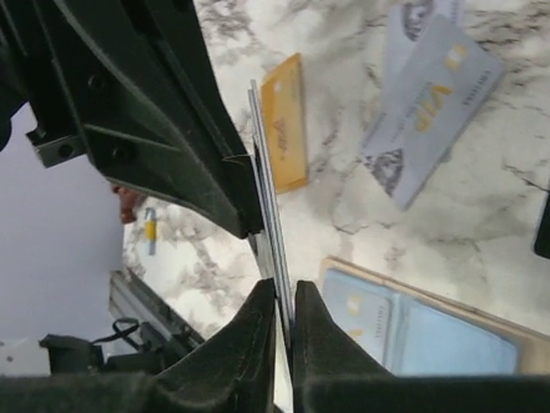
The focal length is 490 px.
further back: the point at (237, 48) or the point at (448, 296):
the point at (237, 48)
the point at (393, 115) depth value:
26.8 cm
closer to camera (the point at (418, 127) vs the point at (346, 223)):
the point at (418, 127)
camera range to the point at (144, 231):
66.4 cm
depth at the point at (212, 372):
8.0 cm
